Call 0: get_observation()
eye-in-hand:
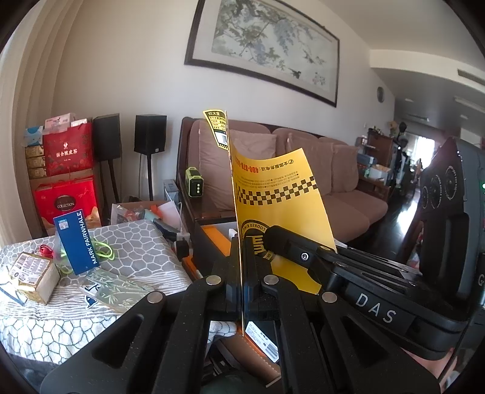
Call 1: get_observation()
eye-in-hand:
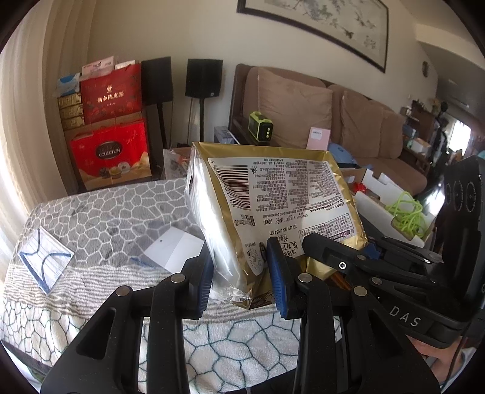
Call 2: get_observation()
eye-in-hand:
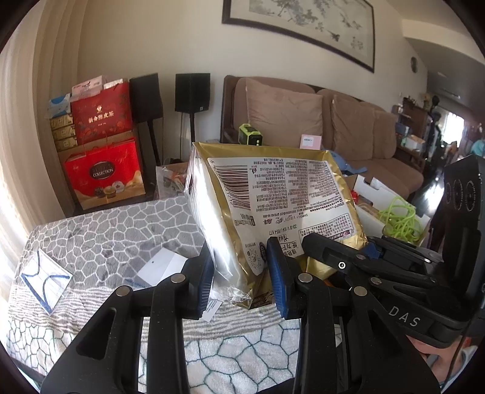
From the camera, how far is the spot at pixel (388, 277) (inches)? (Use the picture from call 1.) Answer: 2.8
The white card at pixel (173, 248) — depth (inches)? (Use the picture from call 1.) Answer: 10.1
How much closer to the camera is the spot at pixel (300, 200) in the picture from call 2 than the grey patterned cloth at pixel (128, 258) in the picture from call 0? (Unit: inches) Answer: 8.4
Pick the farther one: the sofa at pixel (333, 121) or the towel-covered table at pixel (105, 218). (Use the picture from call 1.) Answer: sofa
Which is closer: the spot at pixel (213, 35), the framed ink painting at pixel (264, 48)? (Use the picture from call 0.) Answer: spot at pixel (213, 35)
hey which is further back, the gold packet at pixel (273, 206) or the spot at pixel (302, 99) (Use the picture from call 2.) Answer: spot at pixel (302, 99)
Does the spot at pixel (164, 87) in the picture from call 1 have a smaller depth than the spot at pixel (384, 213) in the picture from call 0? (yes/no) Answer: Yes
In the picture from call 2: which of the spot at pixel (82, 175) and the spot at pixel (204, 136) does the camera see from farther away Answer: spot at pixel (204, 136)
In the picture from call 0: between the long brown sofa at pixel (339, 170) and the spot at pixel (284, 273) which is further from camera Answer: long brown sofa at pixel (339, 170)
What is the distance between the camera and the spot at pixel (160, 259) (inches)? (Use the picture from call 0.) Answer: 14.9
